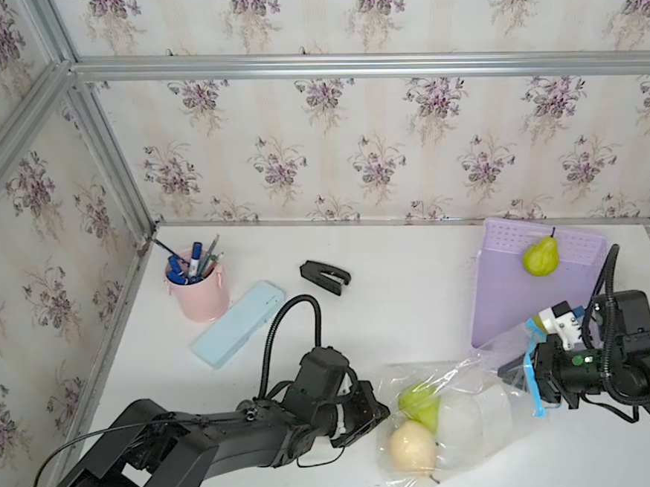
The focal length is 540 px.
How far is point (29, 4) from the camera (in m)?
0.85
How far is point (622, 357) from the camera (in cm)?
65.4
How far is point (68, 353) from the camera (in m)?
0.98
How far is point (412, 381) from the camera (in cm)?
90.2
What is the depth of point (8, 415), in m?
0.83
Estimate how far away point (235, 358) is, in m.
1.00
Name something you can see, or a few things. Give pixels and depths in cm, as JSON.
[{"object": "black stapler", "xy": [314, 272], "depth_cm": 111.7}, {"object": "blue pen", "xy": [197, 247], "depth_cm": 101.7}, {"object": "pink pen cup", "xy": [207, 299], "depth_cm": 102.8}]
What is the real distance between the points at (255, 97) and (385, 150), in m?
0.28
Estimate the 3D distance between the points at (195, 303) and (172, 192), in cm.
30.0
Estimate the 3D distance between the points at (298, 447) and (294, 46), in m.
0.68
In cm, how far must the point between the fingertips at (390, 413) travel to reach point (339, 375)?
19.6
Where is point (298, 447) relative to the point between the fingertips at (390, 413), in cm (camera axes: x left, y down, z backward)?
11.6, -1.3, 21.6
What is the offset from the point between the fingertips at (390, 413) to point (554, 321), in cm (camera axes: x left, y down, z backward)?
-24.0, -16.3, 11.1
